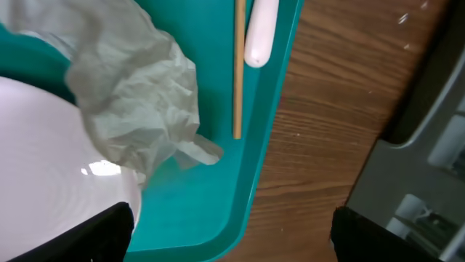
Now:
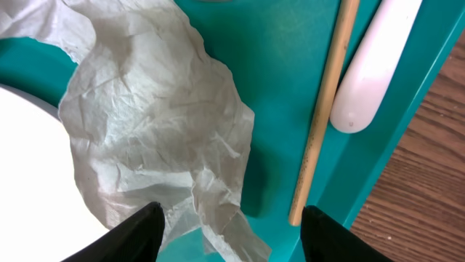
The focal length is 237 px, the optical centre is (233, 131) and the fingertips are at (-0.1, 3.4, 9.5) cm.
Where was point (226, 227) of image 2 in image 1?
[194, 138]
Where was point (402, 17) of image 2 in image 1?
out of view
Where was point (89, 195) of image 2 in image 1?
[95, 140]
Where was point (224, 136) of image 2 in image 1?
[178, 82]
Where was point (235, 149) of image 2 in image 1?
[188, 88]
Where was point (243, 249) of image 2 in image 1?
[207, 147]
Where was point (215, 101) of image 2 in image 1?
[168, 59]
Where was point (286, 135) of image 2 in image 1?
[219, 77]
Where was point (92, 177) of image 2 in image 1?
[93, 128]
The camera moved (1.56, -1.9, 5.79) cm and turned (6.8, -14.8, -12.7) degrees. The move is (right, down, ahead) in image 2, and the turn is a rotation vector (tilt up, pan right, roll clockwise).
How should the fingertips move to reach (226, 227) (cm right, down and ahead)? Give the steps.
Same point in image 1: (194, 138)
Lens distortion: small
Corrected for the turn = (194, 138) rotated by (-6.8, 14.8, 12.7) degrees = (251, 164)
Shift in y = 164 - 227 = -63 px
Pixels from centre = 164 - 131 = 33 px
Depth = (focal length * move down - pixels from centre * move ahead) / shift = (237 * (-1.9) - 33 * 5.79) / (-63) = (-450.3 - 191.07) / (-63) = -641.37 / (-63) = 10.2 cm
Right of the camera = (x - centre x) * depth / focal length = (226 - 233) * 10.2 / 237 = -0.3 cm
Down from the camera = (y - centre y) * depth / focal length = (227 - 131) * 10.2 / 237 = 4.1 cm
From the fingertips = (right, down, depth) - fingertips = (-0.3, 4.1, 10.2) - (-0.1, 3.4, 9.5) = (-0.2, 0.7, 0.7) cm
Would closing now pinch that exact spot? yes
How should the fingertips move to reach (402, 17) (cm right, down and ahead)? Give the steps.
Same point in image 1: out of view, so can't triangulate
Estimated depth: about 10.3 cm
Right of the camera: about 7.5 cm
Down from the camera: about -5.0 cm
From the fingertips = (right, down, depth) - fingertips = (7.5, -5.0, 10.3) - (-0.1, 3.4, 9.5) = (7.6, -8.4, 0.8) cm
Would closing now pinch that exact spot? no
